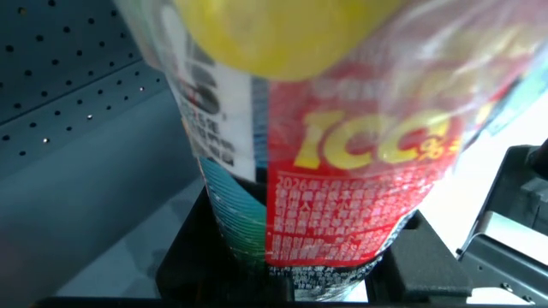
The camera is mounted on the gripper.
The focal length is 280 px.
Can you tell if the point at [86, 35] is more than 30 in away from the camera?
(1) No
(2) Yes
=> (1) No
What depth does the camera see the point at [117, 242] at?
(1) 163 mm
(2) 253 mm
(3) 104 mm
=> (2) 253 mm
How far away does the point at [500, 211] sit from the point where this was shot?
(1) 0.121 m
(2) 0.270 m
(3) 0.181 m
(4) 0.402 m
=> (4) 0.402 m
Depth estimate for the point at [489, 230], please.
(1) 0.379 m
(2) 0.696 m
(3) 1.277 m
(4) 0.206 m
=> (1) 0.379 m
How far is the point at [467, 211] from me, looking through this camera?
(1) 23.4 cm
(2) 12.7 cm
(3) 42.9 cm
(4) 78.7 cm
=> (3) 42.9 cm
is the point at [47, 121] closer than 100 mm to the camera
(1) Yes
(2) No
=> (2) No
